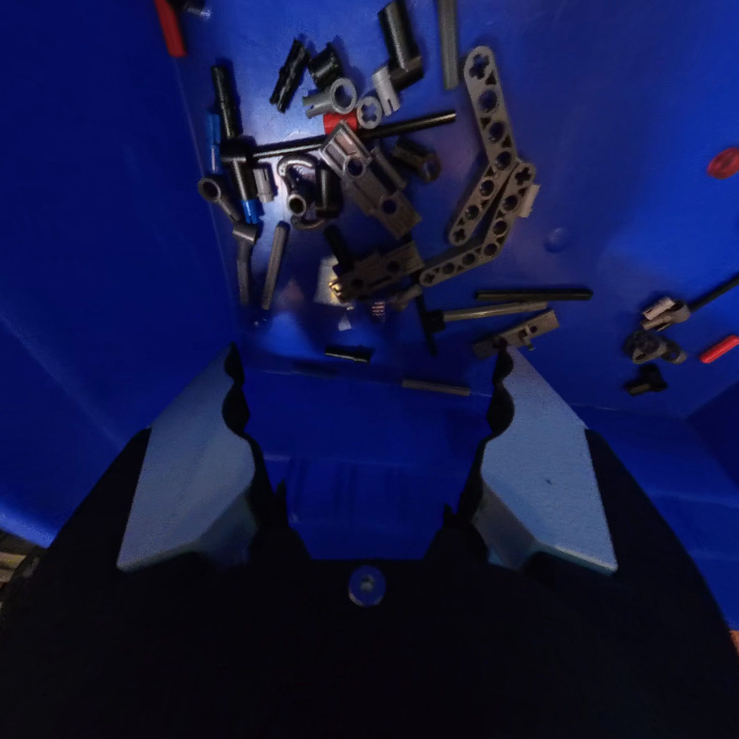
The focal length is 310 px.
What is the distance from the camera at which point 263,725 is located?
3.7 cm

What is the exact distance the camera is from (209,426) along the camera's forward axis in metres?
0.084

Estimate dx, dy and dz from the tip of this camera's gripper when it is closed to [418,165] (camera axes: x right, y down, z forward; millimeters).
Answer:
(15, -48, -55)

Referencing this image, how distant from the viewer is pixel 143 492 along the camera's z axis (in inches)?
2.65

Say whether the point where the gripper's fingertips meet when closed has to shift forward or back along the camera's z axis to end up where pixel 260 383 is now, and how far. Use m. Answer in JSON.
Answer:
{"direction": "forward", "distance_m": 0.019}

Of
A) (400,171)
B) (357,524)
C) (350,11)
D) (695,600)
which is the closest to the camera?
(695,600)

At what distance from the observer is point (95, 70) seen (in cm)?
6.6

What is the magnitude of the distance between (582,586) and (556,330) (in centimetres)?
12.3

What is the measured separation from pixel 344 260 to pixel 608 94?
93mm

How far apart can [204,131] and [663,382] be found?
0.225 metres

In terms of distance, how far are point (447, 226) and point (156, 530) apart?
12.5cm

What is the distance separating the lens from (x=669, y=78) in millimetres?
85

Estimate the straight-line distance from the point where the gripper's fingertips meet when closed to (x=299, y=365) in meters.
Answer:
0.048

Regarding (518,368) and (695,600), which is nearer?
(695,600)

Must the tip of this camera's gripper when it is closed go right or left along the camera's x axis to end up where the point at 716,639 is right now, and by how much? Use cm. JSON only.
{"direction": "right", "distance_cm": 5.2}

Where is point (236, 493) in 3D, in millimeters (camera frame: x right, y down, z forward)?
(-29, 27, 67)

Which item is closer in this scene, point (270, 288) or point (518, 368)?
point (518, 368)

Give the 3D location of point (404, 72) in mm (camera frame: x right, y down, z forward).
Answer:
(9, -79, 83)

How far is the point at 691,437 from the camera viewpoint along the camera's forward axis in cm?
17.9

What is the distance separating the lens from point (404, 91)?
90mm

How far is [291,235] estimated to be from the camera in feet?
0.402

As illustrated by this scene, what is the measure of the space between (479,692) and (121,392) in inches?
3.97

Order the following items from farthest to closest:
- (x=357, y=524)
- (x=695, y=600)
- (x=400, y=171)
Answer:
(x=357, y=524), (x=400, y=171), (x=695, y=600)

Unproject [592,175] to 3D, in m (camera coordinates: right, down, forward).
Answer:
(0.074, -0.064, 0.102)

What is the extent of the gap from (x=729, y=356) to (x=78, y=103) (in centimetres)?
25.9

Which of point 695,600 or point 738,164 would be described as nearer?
point 695,600

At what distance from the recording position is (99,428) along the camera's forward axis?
8.0cm
